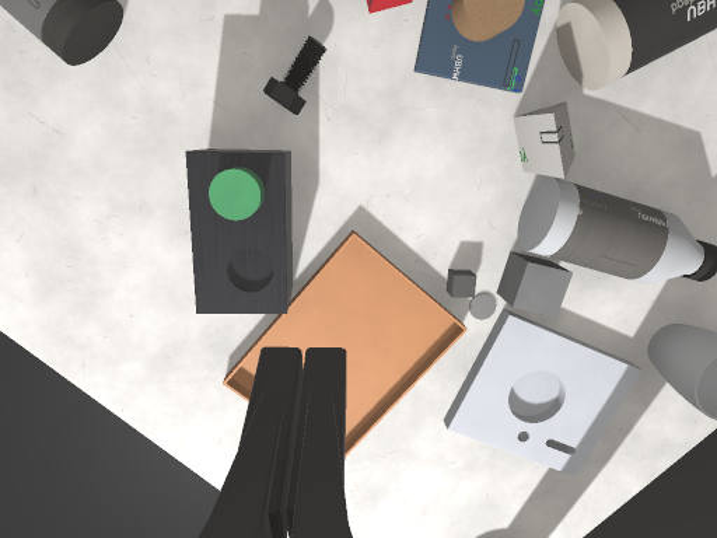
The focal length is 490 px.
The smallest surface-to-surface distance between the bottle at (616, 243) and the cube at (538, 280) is 0.6 centimeters.
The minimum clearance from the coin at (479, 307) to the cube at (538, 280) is 0.5 centimeters.
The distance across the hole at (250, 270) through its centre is 3.0 centimeters.
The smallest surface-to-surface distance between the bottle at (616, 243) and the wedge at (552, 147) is 0.4 centimeters.
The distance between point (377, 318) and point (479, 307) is 8.5 centimeters.
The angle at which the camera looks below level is 75 deg.
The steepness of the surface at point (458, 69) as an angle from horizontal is 0 deg.
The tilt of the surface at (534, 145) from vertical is 0 deg.
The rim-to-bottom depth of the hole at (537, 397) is 1.1 centimeters.
